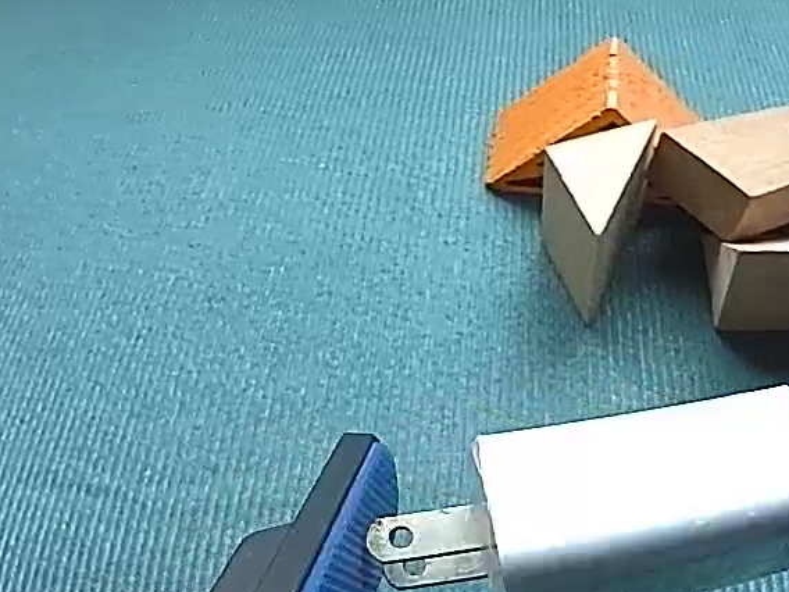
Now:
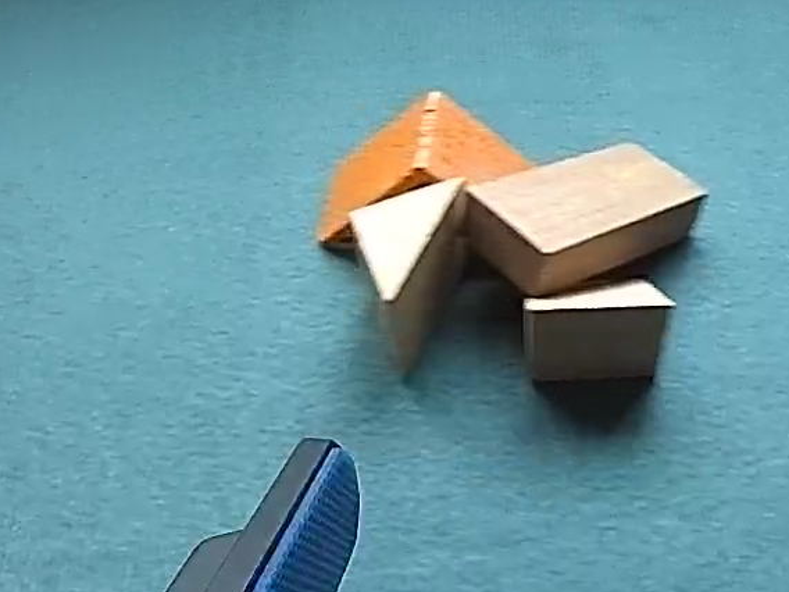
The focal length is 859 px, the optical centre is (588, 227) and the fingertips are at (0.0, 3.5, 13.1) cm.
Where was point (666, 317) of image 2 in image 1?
out of view
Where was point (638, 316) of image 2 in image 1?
out of view
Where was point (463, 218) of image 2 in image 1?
[653, 161]
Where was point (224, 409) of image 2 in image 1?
[393, 349]
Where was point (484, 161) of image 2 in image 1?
[663, 110]
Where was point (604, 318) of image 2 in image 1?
out of view
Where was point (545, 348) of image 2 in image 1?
[740, 293]
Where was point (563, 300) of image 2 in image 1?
[766, 245]
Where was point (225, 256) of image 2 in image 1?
[383, 195]
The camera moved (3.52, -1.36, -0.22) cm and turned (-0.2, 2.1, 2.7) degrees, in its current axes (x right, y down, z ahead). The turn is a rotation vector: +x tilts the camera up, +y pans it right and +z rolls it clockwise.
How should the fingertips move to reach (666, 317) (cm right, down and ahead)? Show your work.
Match in image 1: out of view, so can't triangulate
Depth by eye ≈ 17.5 cm
Right of the camera = (x - centre x) · depth / focal length = (666 - 588) · 17.5 / 859 = 1.6 cm
Down from the camera = (y - centre y) · depth / focal length = (317 - 227) · 17.5 / 859 = 1.8 cm
From the fingertips = (right, down, depth) - fingertips = (1.6, 1.8, 17.5) - (0.0, 3.5, 13.1) = (1.6, -1.7, 4.4) cm
Would the fingertips close on that exact spot? no
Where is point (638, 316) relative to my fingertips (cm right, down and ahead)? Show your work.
Match in image 1: out of view, so can't triangulate
Depth by eye ≈ 17.4 cm
Right of the camera = (x - centre x) · depth / focal length = (638 - 588) · 17.4 / 859 = 1.0 cm
Down from the camera = (y - centre y) · depth / focal length = (316 - 227) · 17.4 / 859 = 1.8 cm
From the fingertips = (right, down, depth) - fingertips = (1.0, 1.8, 17.4) - (0.0, 3.5, 13.1) = (1.0, -1.7, 4.3) cm
Would the fingertips close on that exact spot? no
